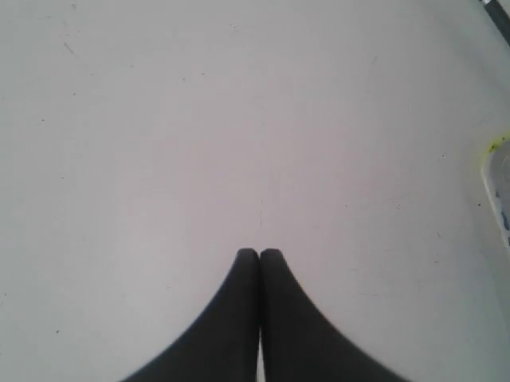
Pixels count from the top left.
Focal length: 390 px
In the approach direction, what's the distance between the fingertips and the brush handle at 504,20?
~0.213 m

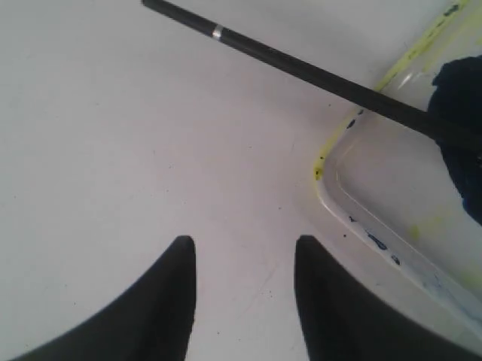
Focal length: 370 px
In the approach direction, what's the distance between the fingertips and the brush handle at 444,131?
~0.138 m

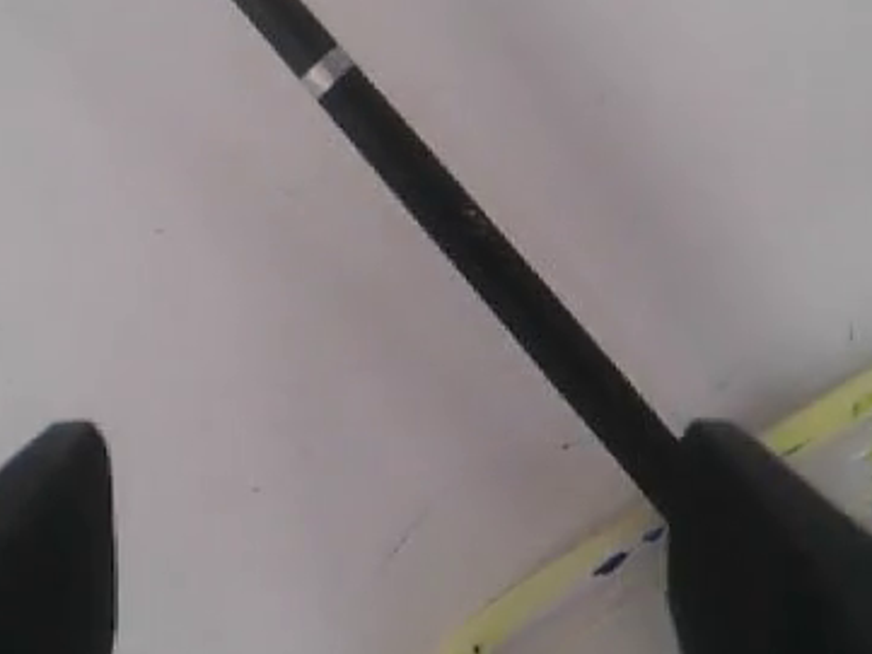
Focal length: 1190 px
In the approach direction, what's the distance between the fingertips and the brush handle at 426,189?
~0.098 m

